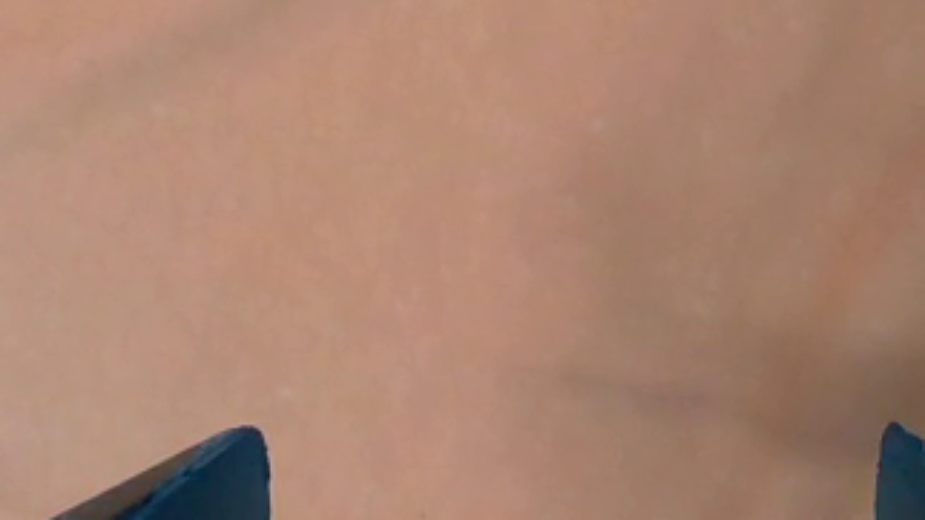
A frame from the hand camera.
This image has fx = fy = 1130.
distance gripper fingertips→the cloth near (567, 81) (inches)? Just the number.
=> 3.3
